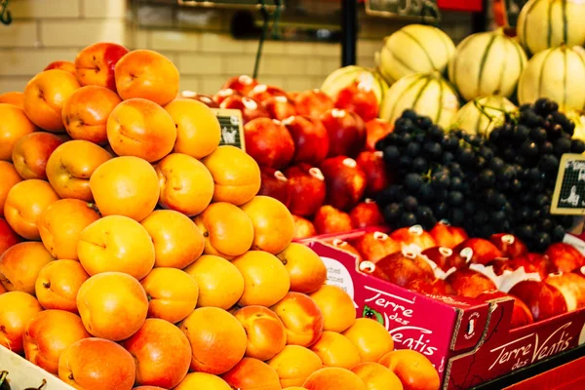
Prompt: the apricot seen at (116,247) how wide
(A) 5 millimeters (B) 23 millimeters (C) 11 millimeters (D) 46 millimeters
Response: D

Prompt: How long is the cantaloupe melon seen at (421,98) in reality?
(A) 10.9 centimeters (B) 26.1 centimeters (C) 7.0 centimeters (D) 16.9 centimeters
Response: A

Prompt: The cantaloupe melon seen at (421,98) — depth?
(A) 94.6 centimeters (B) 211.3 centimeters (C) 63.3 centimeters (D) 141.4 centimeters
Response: D

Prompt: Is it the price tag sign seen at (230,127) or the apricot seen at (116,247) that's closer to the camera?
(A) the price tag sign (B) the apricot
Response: B

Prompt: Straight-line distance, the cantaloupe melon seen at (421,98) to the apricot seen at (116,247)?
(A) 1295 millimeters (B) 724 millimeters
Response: B

